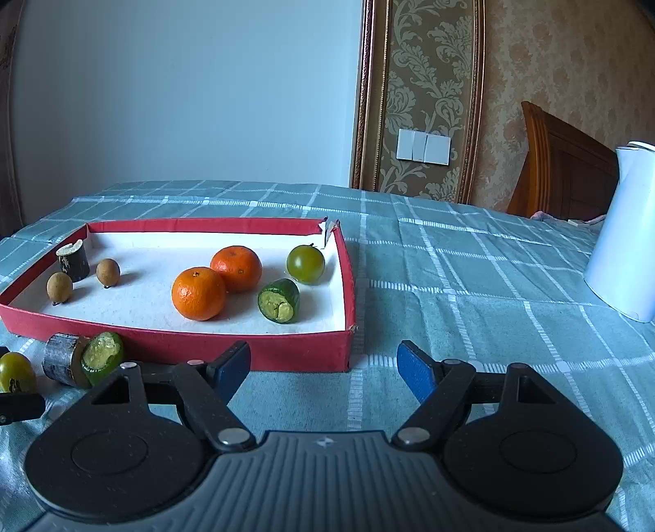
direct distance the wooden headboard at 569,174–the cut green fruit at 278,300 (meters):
1.238
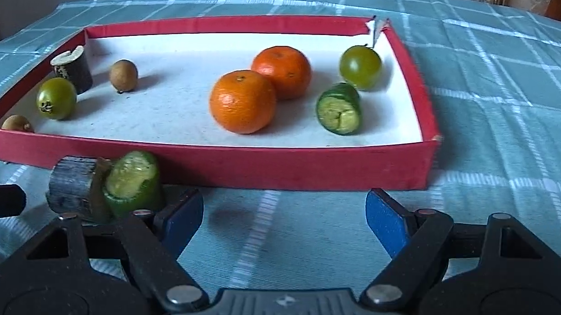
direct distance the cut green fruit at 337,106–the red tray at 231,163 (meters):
0.079
